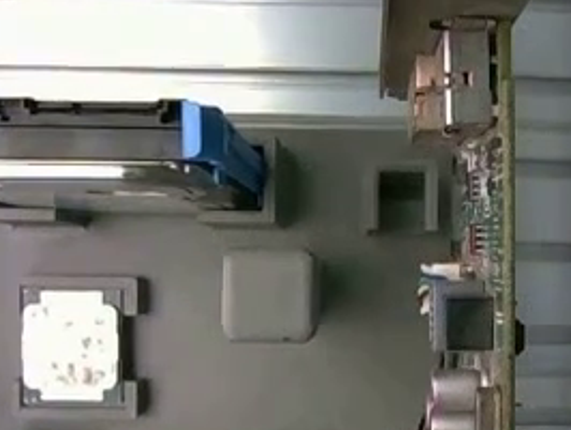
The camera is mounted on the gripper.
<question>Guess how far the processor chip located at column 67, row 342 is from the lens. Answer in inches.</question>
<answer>Approximately 15.6 in.</answer>
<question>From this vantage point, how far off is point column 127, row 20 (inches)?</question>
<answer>Approximately 16.7 in.</answer>
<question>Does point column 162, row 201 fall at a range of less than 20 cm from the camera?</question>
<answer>No.</answer>
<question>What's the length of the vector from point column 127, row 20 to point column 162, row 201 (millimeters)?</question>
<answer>Approximately 133 mm.</answer>
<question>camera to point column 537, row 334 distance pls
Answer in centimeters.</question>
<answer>Approximately 39.2 cm.</answer>
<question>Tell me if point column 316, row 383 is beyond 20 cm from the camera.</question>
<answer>Yes.</answer>
